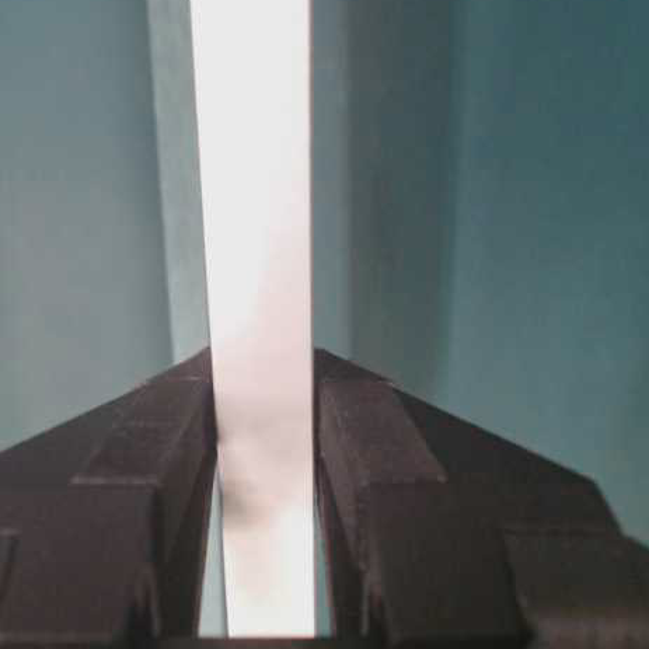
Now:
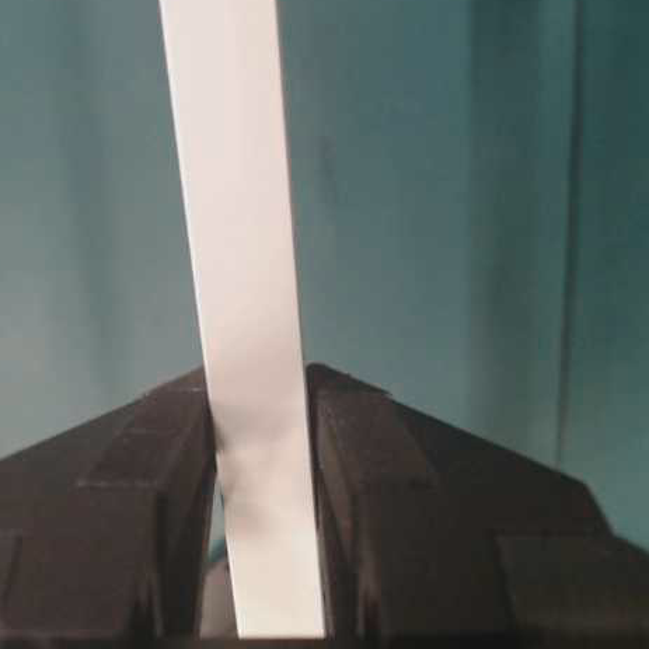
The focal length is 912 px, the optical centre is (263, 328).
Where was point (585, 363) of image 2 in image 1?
out of view
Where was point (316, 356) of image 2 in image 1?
hidden
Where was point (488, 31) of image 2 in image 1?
out of view
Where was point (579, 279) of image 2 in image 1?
out of view
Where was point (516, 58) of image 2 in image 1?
out of view
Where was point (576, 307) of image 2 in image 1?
out of view
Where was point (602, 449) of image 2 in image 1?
out of view
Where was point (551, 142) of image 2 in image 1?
out of view
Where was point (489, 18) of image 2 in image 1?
out of view
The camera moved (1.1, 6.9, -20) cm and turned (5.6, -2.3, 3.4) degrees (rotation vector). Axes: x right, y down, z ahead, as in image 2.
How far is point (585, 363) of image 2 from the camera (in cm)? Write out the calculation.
Match in image 1: out of view, so can't triangulate
Depth by eye ≈ 48.8 cm
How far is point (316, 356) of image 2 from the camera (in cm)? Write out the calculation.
Match in image 1: hidden, so can't triangulate
Depth by eye ≈ 49.3 cm
